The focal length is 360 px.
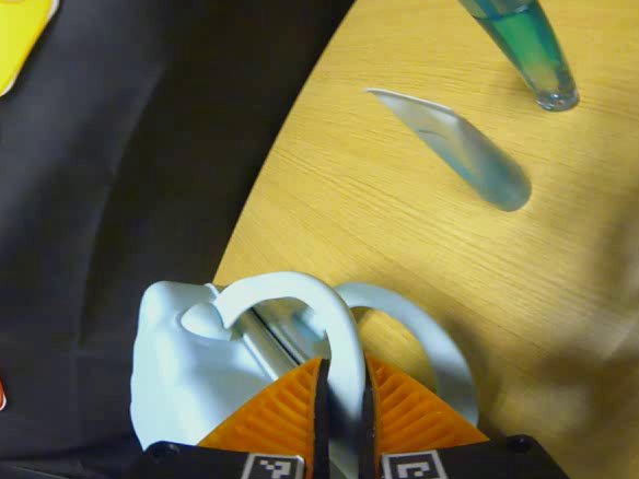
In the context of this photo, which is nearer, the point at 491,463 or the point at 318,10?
the point at 491,463

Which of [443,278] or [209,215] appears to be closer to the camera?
[443,278]

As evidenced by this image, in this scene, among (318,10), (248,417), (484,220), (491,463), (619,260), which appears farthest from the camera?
(318,10)

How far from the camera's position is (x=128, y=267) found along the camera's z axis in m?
0.403

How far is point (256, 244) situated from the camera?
0.423 meters

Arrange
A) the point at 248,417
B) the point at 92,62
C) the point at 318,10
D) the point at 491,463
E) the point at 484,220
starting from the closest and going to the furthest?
1. the point at 491,463
2. the point at 248,417
3. the point at 484,220
4. the point at 92,62
5. the point at 318,10

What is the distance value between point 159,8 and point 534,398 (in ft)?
1.735

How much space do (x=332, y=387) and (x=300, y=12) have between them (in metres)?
0.475

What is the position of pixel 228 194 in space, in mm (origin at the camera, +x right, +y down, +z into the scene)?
(-121, -67, 447)

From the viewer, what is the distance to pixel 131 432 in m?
0.505

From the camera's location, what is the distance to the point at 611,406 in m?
0.132

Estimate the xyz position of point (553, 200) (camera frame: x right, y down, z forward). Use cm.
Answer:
(15.4, -2.7, 19.3)

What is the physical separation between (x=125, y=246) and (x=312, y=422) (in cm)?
38.5

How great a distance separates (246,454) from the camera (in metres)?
0.071

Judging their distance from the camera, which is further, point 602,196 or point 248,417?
point 602,196

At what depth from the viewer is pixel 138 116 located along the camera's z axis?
333 mm

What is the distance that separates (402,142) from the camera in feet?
0.987

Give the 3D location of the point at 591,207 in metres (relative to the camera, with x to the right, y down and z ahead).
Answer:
(0.172, -0.020, 0.173)

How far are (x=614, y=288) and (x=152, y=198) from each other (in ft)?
1.487

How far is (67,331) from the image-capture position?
1.242ft

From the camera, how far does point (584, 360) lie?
155 millimetres

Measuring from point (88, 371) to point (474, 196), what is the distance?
22.47 inches

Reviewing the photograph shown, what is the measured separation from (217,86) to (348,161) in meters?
0.195
